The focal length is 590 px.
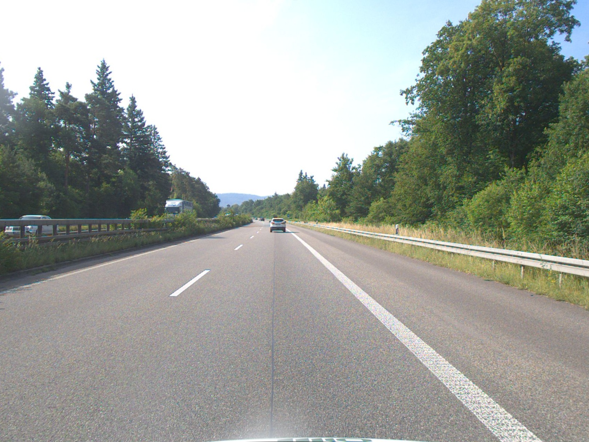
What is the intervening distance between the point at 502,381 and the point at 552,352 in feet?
5.07

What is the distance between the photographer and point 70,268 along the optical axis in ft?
56.6

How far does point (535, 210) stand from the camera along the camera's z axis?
39284 mm

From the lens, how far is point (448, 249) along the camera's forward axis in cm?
2161

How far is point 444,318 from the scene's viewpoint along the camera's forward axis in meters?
9.26

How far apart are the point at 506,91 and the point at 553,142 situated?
1248 centimetres

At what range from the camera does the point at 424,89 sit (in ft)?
201

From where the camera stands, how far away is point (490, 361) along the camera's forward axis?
21.0ft

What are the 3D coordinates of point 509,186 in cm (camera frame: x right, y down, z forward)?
(1730, -268, 4792)

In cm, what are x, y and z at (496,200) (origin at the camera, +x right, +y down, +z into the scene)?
(1626, -155, 4783)

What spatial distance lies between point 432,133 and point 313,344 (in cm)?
5691

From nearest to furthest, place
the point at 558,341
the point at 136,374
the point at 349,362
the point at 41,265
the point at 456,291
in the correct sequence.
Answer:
the point at 136,374 < the point at 349,362 < the point at 558,341 < the point at 456,291 < the point at 41,265

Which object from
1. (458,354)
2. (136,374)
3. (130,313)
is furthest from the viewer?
(130,313)

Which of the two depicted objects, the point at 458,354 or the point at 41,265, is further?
the point at 41,265

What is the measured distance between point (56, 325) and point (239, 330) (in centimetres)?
258

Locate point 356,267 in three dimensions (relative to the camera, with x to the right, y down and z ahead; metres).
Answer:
(1.96, 1.39, 18.61)

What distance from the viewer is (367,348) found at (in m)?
7.01

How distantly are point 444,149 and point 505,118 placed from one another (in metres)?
6.72

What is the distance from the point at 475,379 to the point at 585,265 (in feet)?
25.1

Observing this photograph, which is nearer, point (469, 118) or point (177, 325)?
point (177, 325)

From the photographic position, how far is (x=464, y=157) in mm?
63598

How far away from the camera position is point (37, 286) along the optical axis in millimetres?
12920
